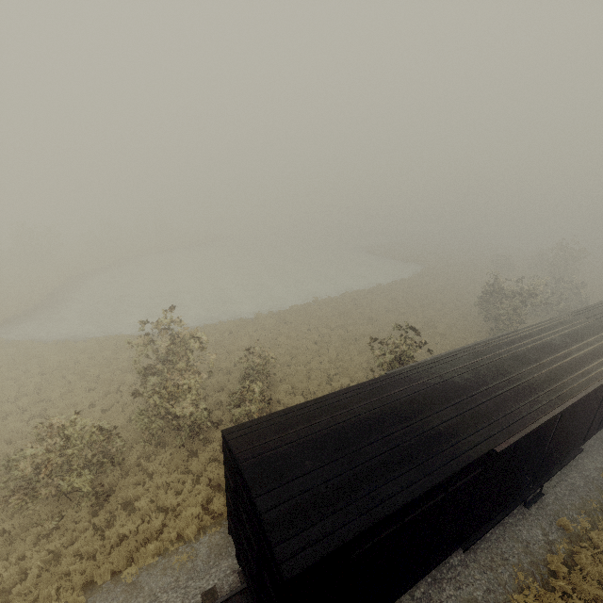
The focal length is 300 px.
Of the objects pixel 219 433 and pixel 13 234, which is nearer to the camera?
pixel 219 433

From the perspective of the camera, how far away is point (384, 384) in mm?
9180

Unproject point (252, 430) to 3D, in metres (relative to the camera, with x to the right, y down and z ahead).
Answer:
(-1.19, 3.09, 7.23)

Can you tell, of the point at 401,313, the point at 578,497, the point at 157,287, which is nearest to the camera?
the point at 578,497

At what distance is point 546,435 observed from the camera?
9.10 meters

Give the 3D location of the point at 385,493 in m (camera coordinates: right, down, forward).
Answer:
(1.65, 3.74, 5.89)

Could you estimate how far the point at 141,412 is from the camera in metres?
12.3

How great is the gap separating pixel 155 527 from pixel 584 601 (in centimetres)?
1337

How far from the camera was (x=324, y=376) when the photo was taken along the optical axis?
18.6m

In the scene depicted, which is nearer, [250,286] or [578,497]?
[578,497]

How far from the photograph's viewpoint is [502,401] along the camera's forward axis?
336 inches

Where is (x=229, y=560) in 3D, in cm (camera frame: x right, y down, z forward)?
(-216, 775, 903)

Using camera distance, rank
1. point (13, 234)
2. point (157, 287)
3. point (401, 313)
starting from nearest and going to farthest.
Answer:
point (401, 313), point (157, 287), point (13, 234)

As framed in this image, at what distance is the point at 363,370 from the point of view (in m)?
19.2

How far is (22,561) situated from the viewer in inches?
367

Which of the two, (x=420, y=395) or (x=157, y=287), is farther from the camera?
(x=157, y=287)
